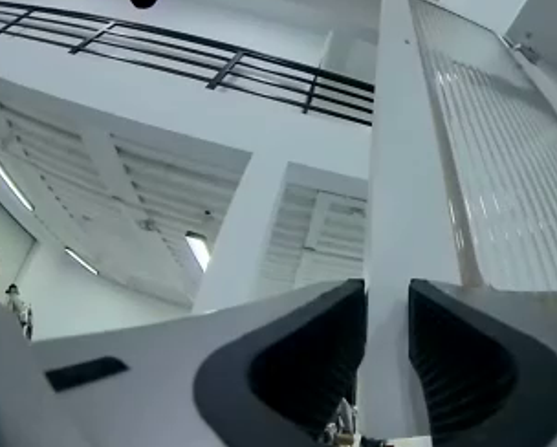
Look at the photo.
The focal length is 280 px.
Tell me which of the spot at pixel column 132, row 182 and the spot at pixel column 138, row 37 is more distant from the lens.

spot at pixel column 132, row 182

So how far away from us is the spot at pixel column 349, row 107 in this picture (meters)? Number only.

2.51

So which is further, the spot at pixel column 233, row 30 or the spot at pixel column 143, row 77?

spot at pixel column 233, row 30

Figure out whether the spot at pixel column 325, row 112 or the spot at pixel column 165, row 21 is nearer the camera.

spot at pixel column 325, row 112

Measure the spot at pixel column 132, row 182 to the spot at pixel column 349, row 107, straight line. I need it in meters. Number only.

2.59

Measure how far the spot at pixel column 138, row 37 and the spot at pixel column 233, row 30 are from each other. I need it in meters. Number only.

1.33

